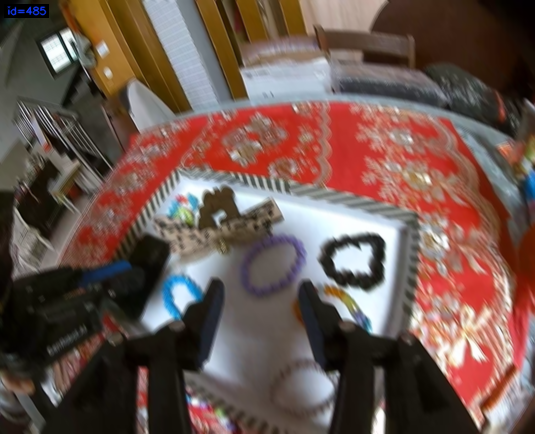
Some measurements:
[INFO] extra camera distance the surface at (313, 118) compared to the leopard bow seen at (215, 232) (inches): 5.8
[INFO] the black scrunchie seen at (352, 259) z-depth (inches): 7.9
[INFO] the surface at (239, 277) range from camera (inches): 8.5
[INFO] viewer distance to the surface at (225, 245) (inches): 9.1
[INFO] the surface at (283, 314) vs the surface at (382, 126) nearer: surface at (283, 314)
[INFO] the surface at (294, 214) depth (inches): 9.8
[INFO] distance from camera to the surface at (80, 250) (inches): 12.4
